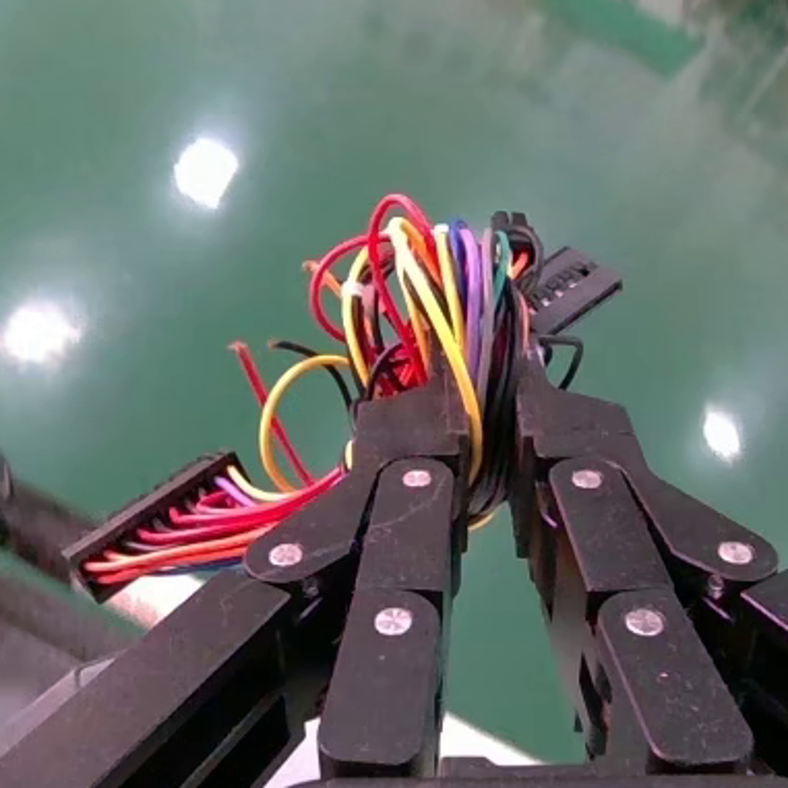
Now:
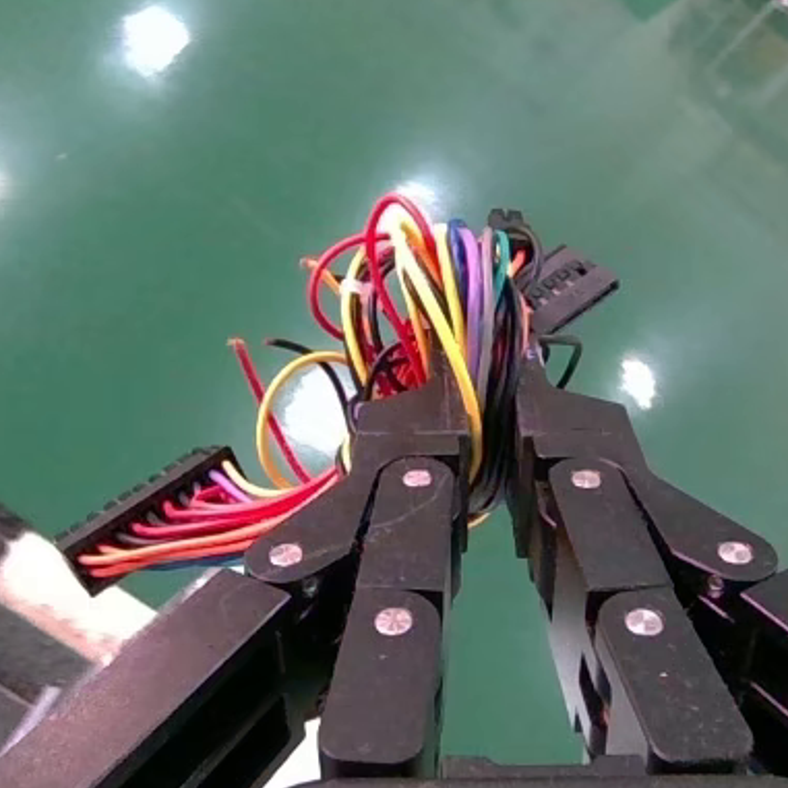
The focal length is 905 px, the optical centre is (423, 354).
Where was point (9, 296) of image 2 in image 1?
[94, 410]
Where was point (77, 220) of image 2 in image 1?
[149, 334]
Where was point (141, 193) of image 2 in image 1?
[205, 303]
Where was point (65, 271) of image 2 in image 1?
[143, 382]
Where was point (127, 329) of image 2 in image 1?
[204, 428]
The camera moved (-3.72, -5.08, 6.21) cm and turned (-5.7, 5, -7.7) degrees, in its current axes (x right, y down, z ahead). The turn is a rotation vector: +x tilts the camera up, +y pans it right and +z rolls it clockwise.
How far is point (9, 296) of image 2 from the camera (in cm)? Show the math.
In image 1: (94, 410)
Lens distortion: small
With the camera's turn undone = (94, 410) rotated by (5.7, -5, 7.7) degrees = (2, 269)
Disparity in y = 269 − 296 = -27 px
Pixels from centre = 269 − 354 = -85 px
Depth = (focal length × move down − pixels from centre × move ahead) / disparity = (905 × (-5.08) − (-85) × 6.21) / (-27) = (-4597.4 − (-527.85)) / (-27) = -4069.55 / (-27) = 150.7 cm
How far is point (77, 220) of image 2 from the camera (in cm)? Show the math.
In image 1: (149, 334)
Lens distortion: small
With the camera's turn undone = (149, 334) rotated by (5.7, -5, 7.7) degrees = (69, 198)
Disparity in y = 198 − 220 = -22 px
Pixels from centre = 198 − 354 = -156 px
Depth = (focal length × move down − pixels from centre × move ahead) / disparity = (905 × (-5.08) − (-156) × 6.21) / (-22) = (-4597.4 − (-968.76)) / (-22) = -3628.64 / (-22) = 164.9 cm
